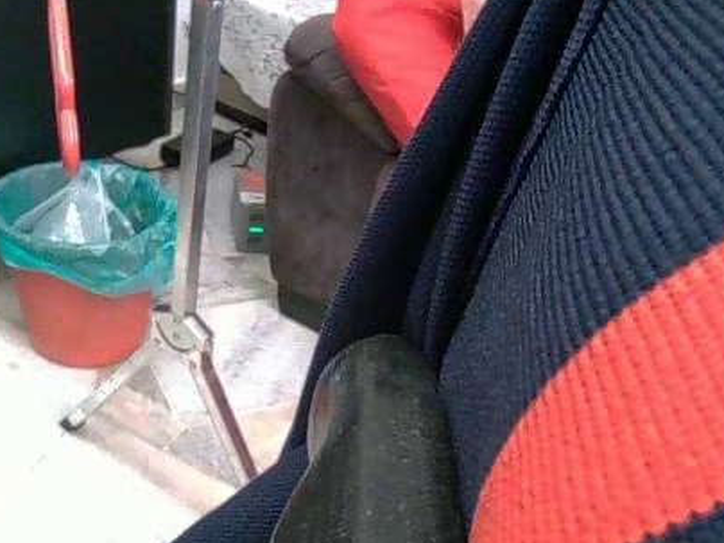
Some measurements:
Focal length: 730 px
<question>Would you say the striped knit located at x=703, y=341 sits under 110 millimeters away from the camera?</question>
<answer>Yes</answer>
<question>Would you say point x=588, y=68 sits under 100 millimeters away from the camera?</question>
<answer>Yes</answer>
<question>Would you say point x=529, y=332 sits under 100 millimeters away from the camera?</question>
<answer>Yes</answer>
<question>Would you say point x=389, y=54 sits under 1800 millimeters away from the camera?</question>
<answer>Yes</answer>
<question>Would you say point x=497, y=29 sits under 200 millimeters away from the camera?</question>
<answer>Yes</answer>
